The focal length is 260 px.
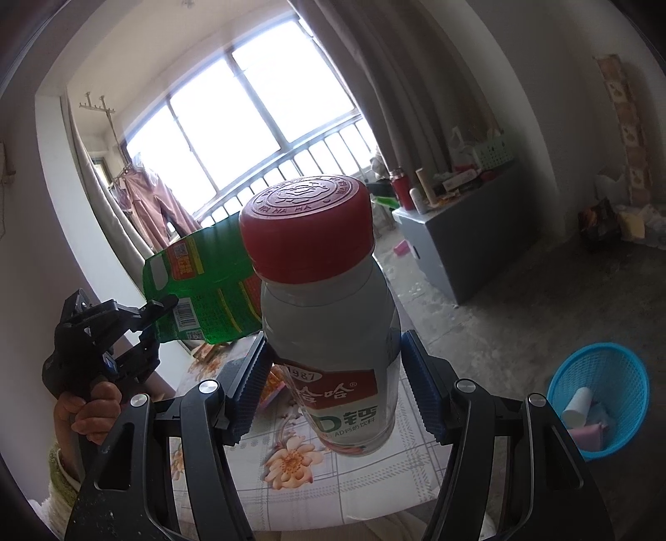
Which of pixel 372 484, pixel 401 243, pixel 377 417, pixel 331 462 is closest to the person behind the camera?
pixel 377 417

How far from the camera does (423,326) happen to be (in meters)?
1.00

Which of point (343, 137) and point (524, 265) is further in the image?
point (343, 137)

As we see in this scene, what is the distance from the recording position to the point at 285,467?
24.6 cm

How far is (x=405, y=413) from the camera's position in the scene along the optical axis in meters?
0.24

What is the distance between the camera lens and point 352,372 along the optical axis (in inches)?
3.28

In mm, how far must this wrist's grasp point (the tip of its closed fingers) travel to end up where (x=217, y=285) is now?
166

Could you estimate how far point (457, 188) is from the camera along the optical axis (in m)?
0.93

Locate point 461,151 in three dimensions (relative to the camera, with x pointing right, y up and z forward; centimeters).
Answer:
(53.8, 54.0, 95.1)

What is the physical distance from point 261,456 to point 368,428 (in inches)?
10.57

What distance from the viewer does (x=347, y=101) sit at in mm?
1943

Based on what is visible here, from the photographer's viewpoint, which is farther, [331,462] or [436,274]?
[436,274]

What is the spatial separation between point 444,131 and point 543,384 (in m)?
1.13

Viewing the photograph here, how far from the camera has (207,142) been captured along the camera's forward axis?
1930mm

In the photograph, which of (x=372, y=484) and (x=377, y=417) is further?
(x=372, y=484)

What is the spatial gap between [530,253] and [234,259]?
3.952ft

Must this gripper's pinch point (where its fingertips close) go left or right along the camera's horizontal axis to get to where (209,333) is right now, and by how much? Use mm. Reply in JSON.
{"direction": "left", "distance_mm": 126}

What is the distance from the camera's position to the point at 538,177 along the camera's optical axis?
83.0cm

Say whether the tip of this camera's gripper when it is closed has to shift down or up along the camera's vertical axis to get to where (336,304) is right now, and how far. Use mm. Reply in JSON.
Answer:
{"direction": "up", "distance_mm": 28}

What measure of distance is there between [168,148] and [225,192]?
85.5 centimetres

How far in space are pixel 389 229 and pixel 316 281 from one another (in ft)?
7.38

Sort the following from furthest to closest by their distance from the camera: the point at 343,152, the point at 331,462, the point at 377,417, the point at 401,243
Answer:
the point at 343,152
the point at 401,243
the point at 331,462
the point at 377,417

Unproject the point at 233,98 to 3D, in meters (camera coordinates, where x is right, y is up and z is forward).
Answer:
(-0.985, 1.615, 1.797)

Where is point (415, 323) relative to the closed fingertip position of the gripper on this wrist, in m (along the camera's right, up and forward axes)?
(0.318, -0.174, 0.910)

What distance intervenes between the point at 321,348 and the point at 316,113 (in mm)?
2389

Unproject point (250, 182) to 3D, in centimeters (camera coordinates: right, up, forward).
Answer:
(-76.7, 77.6, 199.3)

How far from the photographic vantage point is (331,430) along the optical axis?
4.37 inches
